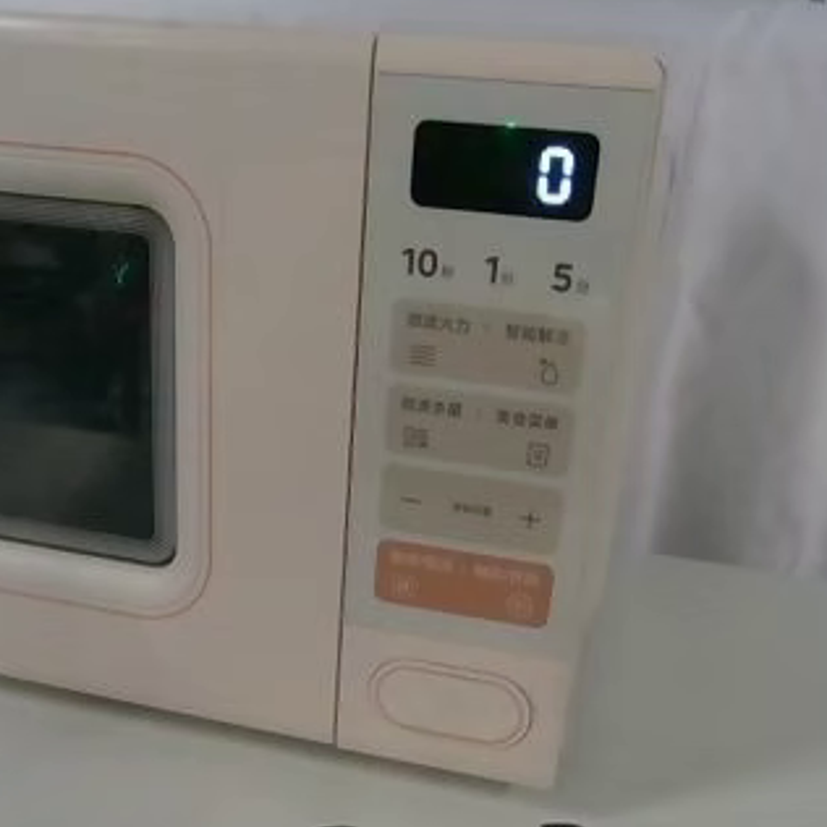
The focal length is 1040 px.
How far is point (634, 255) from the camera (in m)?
0.295
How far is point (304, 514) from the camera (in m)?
0.347
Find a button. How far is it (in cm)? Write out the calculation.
Pixel: (448, 702)
Edges: (374, 687), (530, 717)
Size in the image = sqrt((530 - 374)^2 + (717 - 687)^2) = 159 px
True size ≈ 5.6 cm
Distance from the camera = focal length * true size / size in the image = 1040 * 5.6 / 159 = 36.6 cm
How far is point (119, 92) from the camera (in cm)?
30.9
